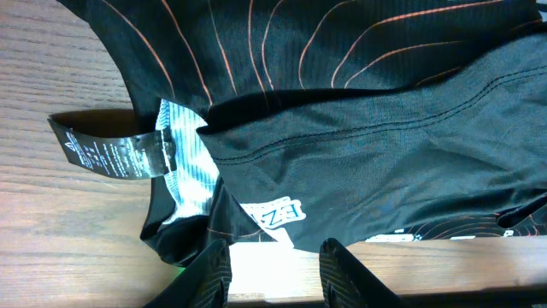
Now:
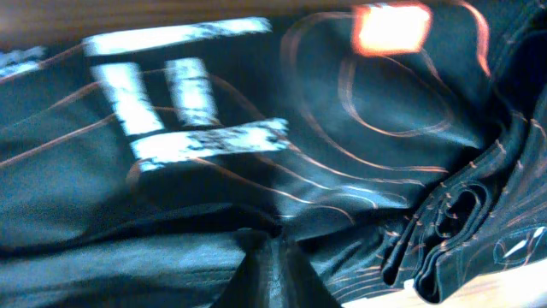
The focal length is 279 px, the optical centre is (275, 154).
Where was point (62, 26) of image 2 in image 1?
out of view
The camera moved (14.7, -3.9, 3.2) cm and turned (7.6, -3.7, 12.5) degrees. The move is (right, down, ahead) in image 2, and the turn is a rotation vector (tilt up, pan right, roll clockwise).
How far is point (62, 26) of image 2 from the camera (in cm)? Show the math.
Same point in image 1: out of view, so can't triangulate
Depth ~ 7.7 cm
